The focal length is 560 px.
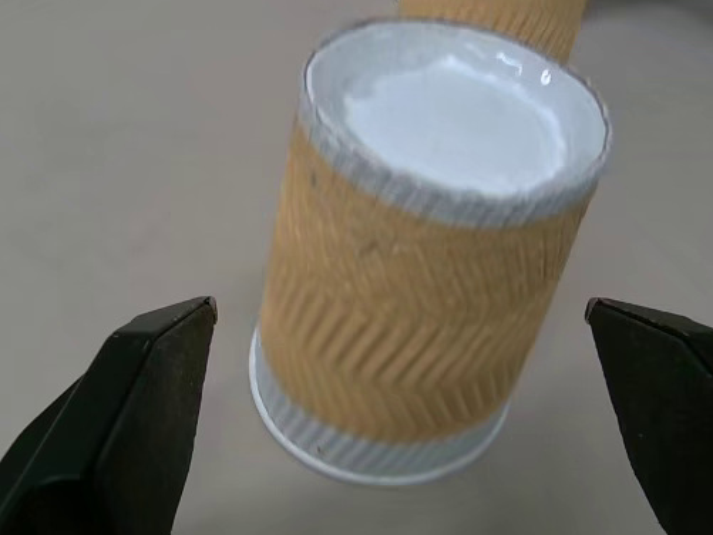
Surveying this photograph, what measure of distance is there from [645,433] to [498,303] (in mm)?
31

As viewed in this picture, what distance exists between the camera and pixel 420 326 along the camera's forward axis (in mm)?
100

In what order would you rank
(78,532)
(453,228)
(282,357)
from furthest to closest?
(282,357), (453,228), (78,532)

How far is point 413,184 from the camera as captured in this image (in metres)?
0.09

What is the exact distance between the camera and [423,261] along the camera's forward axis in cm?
9.3

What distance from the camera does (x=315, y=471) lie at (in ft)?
0.46

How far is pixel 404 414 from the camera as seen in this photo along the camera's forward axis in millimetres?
118

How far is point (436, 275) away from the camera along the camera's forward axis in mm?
94

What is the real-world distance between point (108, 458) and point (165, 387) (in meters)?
0.02

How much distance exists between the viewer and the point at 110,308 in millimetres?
171

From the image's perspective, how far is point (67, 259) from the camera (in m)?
0.18

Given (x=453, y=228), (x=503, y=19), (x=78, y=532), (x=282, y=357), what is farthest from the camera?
(x=503, y=19)

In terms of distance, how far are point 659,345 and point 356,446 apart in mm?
73

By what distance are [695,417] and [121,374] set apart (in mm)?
73

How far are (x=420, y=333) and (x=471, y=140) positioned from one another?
1.38 inches

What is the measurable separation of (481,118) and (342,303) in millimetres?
42

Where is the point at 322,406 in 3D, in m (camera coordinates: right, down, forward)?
(-0.008, 0.031, 0.125)

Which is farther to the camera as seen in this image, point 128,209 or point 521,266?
point 128,209

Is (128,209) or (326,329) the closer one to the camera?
(326,329)

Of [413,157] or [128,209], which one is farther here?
[128,209]

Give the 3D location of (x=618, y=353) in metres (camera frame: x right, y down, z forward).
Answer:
(0.043, 0.014, 0.092)

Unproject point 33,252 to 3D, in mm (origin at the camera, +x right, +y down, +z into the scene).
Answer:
(-105, -5, 181)

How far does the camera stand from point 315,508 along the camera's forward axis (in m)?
0.14
